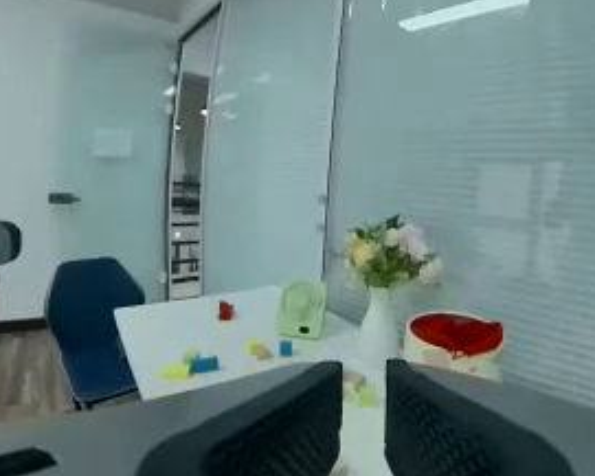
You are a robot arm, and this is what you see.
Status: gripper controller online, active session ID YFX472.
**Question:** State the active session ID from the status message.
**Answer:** YFX472

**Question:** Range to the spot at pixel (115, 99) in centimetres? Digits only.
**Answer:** 225.0

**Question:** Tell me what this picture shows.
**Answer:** A white table by frosted glass panels holds colorful blocks, a small green fan, a white vase of flowers and a red-lined container, with a dark blue chair nearby and black gripper jaws in the foreground.

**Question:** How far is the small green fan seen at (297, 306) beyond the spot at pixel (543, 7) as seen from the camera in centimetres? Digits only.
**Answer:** 46.1

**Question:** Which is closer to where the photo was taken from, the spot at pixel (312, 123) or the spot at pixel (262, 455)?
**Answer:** spot at pixel (262, 455)

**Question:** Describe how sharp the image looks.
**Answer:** The image is somewhat soft and low in resolution, with fine details blurred.

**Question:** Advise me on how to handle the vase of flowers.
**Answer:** Grip gently and keep it upright.

